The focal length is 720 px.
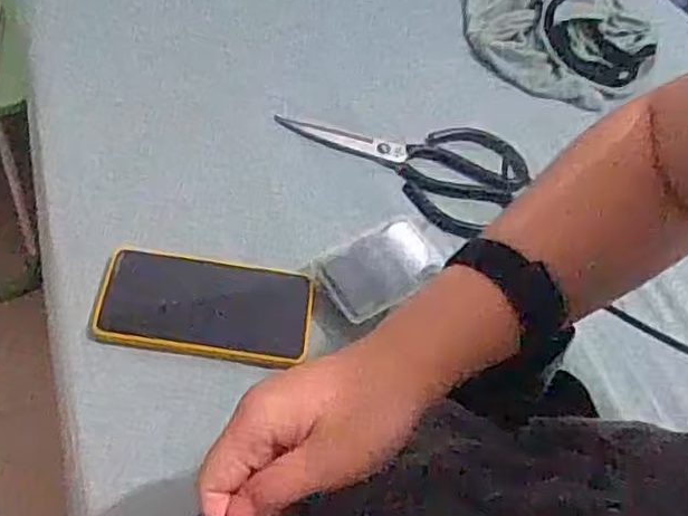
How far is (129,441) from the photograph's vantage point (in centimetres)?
51.2

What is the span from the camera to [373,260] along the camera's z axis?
1.899 ft

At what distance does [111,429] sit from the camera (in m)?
0.513

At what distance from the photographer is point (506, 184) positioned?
0.669 m

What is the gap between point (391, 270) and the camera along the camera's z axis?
0.578 m

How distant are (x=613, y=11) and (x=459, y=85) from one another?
0.652 ft

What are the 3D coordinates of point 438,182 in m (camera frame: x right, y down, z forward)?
(0.086, -0.071, 0.670)

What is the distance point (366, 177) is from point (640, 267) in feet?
1.035

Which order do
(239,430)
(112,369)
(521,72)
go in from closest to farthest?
(239,430)
(112,369)
(521,72)

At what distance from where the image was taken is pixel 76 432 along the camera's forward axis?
50.8 centimetres

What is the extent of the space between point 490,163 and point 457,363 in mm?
345

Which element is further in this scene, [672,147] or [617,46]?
[617,46]

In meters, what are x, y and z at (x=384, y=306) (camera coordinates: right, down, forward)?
(0.030, 0.035, 0.568)

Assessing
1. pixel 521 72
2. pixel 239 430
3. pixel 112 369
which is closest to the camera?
pixel 239 430

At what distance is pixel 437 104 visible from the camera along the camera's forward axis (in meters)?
0.750

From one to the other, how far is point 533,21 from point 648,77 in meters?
0.132

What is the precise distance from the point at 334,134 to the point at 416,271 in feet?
0.560

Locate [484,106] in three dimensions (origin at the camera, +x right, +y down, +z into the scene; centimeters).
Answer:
(14.6, -15.9, 75.1)

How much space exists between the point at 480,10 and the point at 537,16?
0.061 meters

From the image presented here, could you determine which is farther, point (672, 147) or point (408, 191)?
point (408, 191)

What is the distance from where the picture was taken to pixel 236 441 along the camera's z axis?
35.3 centimetres

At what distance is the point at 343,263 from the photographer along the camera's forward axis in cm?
57.1

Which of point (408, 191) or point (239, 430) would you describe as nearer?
point (239, 430)
